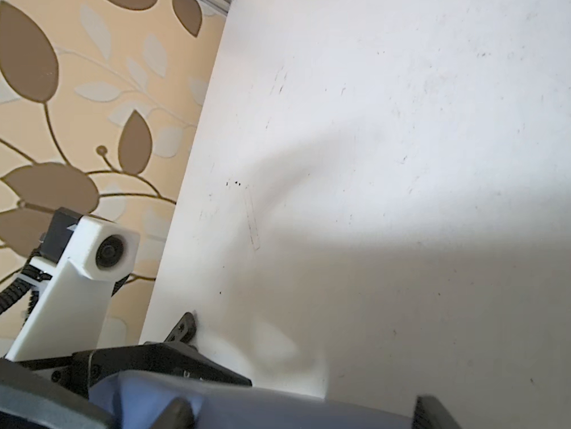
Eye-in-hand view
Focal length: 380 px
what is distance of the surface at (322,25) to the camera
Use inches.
about 14.9 inches
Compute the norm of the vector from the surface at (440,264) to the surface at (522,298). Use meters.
about 0.042 meters
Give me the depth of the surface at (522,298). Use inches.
about 6.1 inches
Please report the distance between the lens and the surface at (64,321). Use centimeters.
about 24.0 centimeters
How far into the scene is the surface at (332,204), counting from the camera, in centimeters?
about 28.3 centimeters
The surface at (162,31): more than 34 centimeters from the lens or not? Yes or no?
yes
